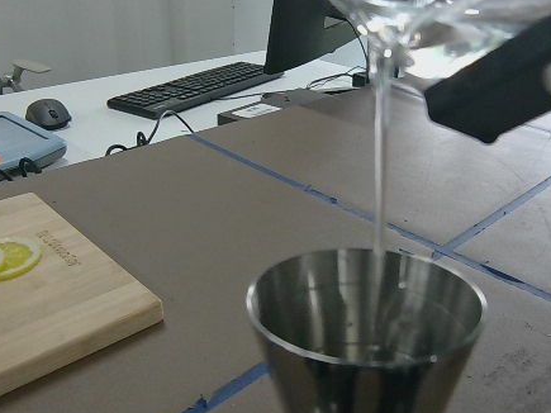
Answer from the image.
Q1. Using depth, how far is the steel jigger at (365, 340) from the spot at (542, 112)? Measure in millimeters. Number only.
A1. 68

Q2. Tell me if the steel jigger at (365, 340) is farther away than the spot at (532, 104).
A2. yes

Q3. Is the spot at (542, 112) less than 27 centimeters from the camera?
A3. yes

